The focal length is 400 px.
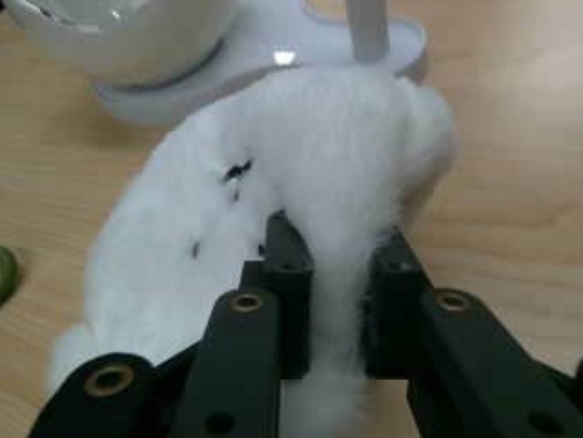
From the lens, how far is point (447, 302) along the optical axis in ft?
0.241

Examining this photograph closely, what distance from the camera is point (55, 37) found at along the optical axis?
0.661 ft

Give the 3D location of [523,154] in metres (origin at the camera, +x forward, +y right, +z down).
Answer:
(0.167, 0.099, -0.028)

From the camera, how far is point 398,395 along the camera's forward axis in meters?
0.124

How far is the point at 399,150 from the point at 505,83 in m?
0.137

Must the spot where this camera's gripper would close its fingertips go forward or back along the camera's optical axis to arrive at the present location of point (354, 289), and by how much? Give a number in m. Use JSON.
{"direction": "back", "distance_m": 0.026}

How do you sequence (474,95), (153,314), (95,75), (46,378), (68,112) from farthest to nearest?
(68,112) → (95,75) → (474,95) → (46,378) → (153,314)

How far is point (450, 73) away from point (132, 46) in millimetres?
166

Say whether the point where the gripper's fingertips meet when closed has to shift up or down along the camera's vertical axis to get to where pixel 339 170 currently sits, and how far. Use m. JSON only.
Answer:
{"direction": "up", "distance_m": 0.020}

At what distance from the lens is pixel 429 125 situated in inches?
3.91

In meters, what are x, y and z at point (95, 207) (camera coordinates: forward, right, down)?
(0.226, -0.112, -0.007)

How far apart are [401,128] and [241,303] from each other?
0.184 ft

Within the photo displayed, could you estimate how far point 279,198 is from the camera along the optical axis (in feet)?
0.339

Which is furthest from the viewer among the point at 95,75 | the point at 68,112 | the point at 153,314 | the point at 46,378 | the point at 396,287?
the point at 68,112

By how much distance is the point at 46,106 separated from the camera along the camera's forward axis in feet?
1.033

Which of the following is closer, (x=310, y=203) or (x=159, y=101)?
(x=310, y=203)

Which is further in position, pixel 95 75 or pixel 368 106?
pixel 95 75

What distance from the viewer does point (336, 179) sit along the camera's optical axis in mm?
90

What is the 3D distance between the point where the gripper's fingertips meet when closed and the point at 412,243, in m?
0.060

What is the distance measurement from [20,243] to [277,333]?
0.222m

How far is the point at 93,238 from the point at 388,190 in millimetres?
176

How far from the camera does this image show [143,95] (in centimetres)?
25.4

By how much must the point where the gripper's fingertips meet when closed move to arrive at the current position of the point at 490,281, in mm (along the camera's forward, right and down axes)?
(29, 62, 14)

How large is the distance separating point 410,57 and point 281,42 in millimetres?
84

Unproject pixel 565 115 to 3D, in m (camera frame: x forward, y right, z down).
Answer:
(0.172, 0.121, -0.045)

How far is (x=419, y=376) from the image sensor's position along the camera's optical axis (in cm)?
7.5
